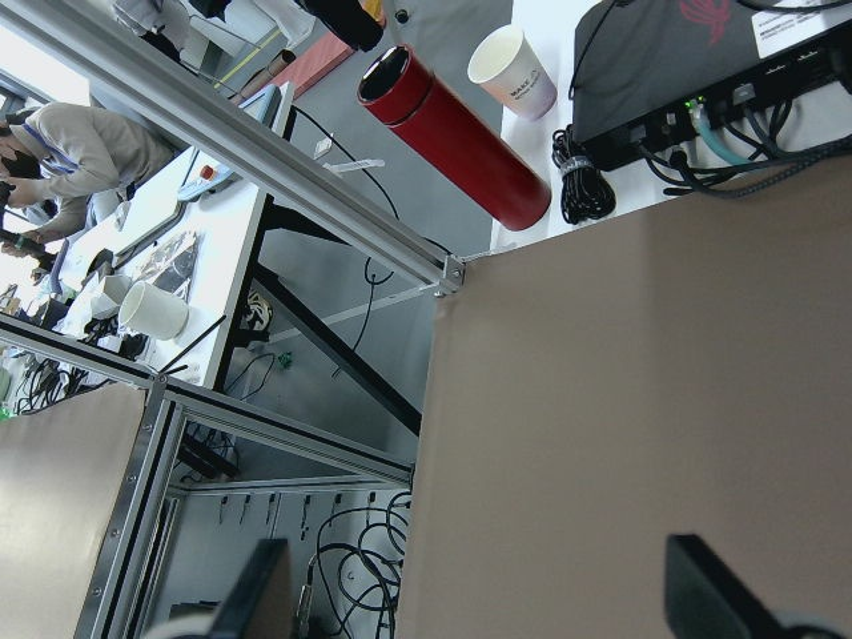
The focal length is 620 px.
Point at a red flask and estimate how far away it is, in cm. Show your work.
Location: (451, 135)
Endpoints: (373, 63), (533, 224)
Size in the image = √((533 − 373)² + (224 − 63)²) = 227 px
Actual size ≈ 22.9 cm
Distance = focal length × actual size / size in the image = 620 × 22.9 / 227 = 62.5 cm
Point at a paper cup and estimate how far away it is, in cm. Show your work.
Location: (511, 73)
Endpoints: (482, 41), (549, 108)
Size in the image = √((549 − 482)² + (108 − 41)²) = 95 px
Actual size ≈ 10.6 cm
Distance = focal length × actual size / size in the image = 620 × 10.6 / 95 = 69.2 cm
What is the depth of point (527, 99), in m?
0.70
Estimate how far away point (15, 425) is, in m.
1.24
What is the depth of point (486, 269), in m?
0.61
